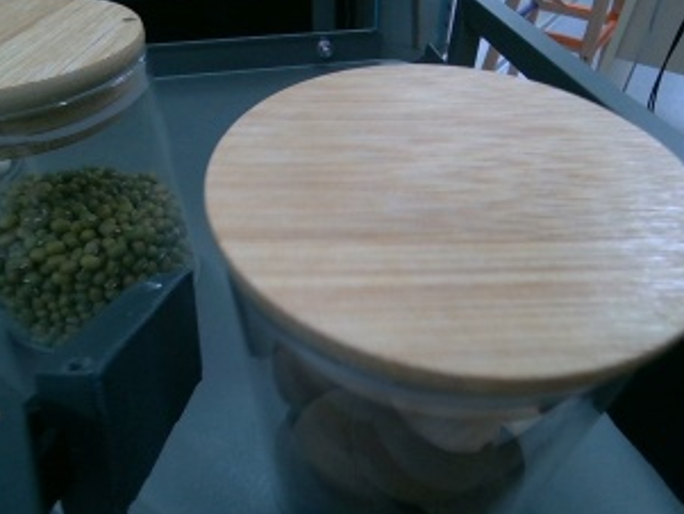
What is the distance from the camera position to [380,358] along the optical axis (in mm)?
62

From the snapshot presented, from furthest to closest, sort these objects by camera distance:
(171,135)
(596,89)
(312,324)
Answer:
(171,135), (596,89), (312,324)

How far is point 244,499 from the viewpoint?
5.70 inches

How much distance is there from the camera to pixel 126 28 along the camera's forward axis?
0.138 metres

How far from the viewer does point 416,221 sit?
0.080m

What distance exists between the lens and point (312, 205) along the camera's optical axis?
82mm

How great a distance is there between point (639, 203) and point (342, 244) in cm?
5.3

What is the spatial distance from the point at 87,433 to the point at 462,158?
76 mm

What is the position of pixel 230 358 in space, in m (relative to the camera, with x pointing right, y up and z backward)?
(-0.040, -0.037, -0.180)

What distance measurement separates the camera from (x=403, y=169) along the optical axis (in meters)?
0.090

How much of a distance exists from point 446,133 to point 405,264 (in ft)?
0.128

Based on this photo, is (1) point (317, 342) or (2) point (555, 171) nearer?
(1) point (317, 342)

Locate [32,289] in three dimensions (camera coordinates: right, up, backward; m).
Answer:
(-0.092, -0.010, -0.147)

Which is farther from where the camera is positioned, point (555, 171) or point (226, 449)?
point (226, 449)

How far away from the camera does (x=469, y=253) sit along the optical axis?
0.075 metres

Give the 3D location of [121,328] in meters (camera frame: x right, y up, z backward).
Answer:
(-0.032, -0.010, -0.071)

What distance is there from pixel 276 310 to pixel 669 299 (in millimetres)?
56

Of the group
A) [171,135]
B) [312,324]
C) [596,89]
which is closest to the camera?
[312,324]

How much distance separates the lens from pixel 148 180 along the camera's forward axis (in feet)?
0.504

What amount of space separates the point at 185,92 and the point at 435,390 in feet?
1.048

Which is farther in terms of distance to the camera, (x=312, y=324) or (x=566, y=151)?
(x=566, y=151)

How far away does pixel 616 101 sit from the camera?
0.193 meters
